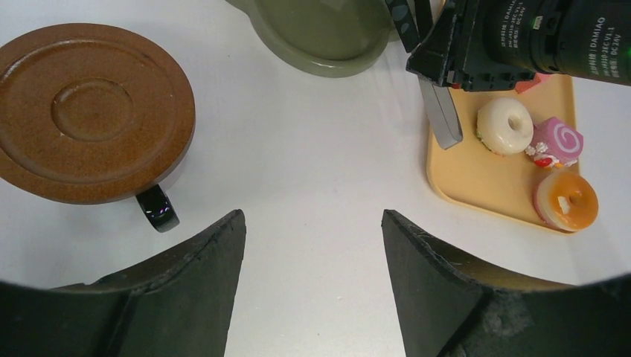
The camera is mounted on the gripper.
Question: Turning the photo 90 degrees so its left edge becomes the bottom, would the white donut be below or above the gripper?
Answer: above

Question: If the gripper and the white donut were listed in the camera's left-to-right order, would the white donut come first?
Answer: no

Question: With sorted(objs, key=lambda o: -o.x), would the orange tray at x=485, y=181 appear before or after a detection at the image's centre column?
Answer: before

